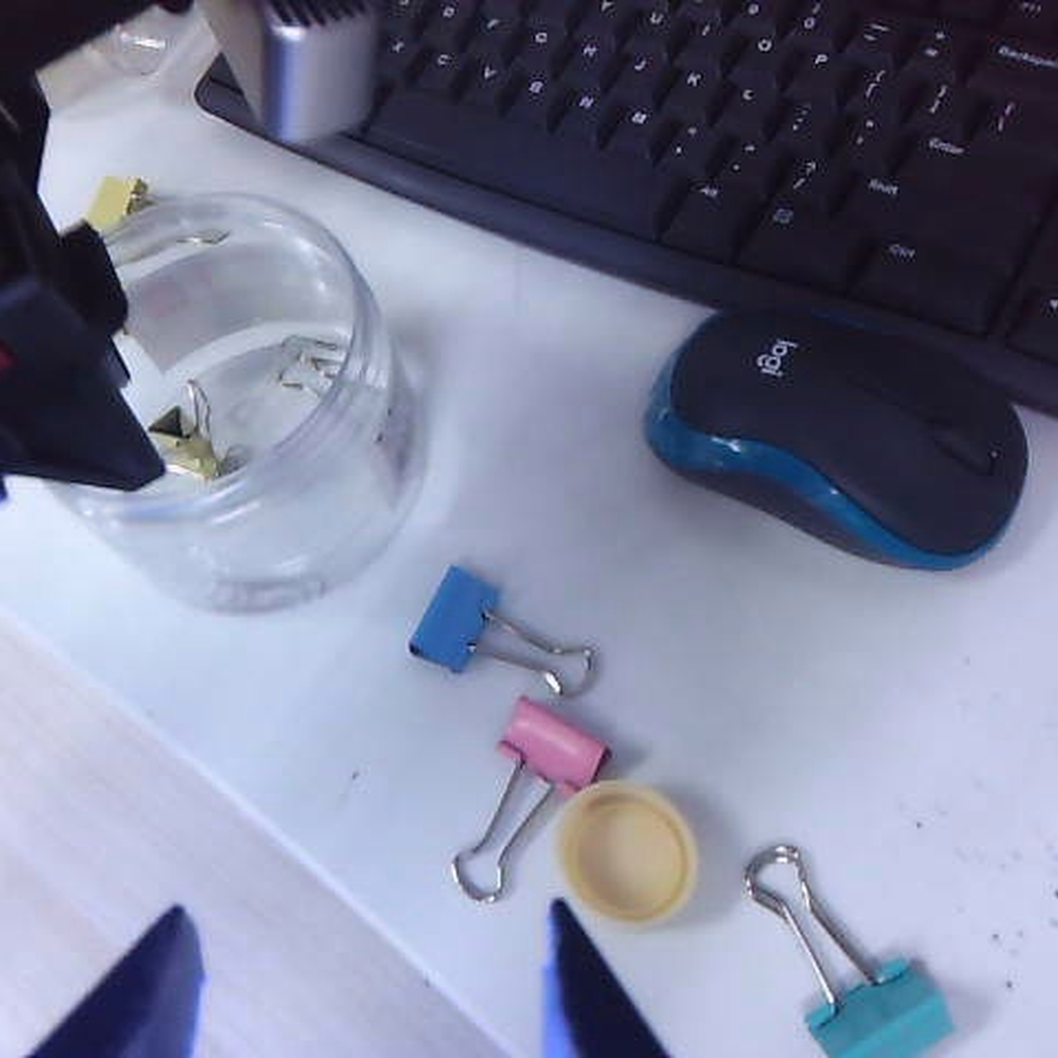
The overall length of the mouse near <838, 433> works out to 94mm.
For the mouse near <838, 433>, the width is 54mm.
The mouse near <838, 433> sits 249mm from the camera.
